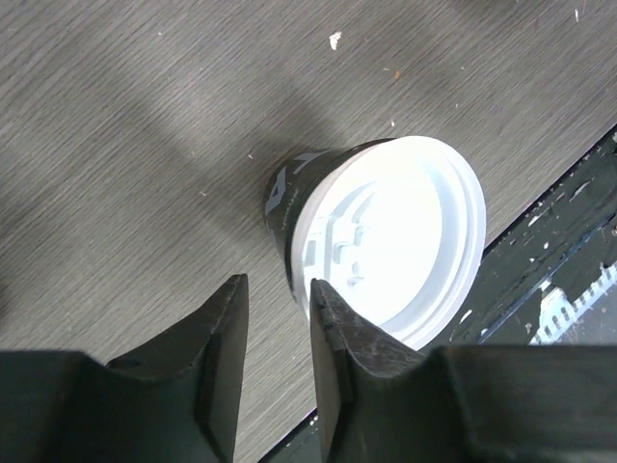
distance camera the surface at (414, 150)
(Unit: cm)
Approximately 15.5 cm.
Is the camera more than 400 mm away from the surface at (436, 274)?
No
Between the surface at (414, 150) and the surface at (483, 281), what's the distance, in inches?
Looks like 8.5 in.
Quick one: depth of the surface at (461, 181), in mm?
Depth: 169 mm.
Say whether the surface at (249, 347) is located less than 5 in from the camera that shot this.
No
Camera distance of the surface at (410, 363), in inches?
Somewhere near 2.9 in.
